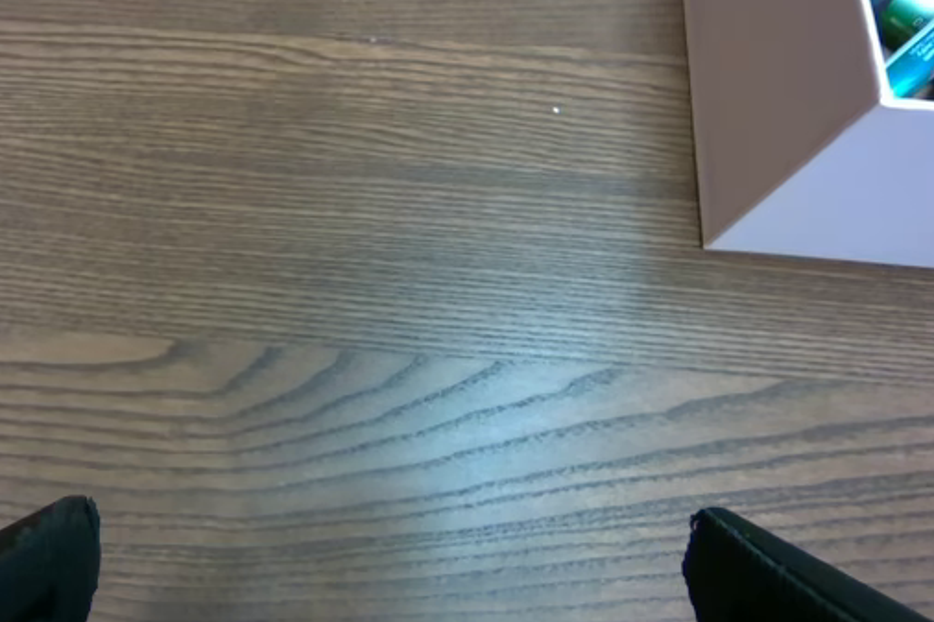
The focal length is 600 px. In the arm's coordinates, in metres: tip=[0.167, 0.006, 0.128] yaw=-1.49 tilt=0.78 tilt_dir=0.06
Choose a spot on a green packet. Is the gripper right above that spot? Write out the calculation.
Green packet: pixel (914, 11)
Where the gripper would land: (385, 523)
Gap right in the image: about 0.243 m
Gap up in the image: about 0.225 m
Image right, in the arm's axes = (cos(yaw), sin(yaw)) = (cos(-1.49), sin(-1.49)) = (0.081, -0.997)
Image up, in the arm's axes = (-sin(yaw), cos(yaw)) = (0.997, 0.081)
Move = gap right * image right + gap up * image up = 0.243 * (0.081, -0.997) + 0.225 * (0.997, 0.081) = (0.244, -0.224) m
Target = tip + move = (0.167, 0.006) + (0.244, -0.224) = (0.411, -0.218) m
Distance to move = sqrt(0.244^2 + (-0.224)^2) = 0.331 m
Lined up (within 0.02 m)? 0.331 >= 0.02, so no
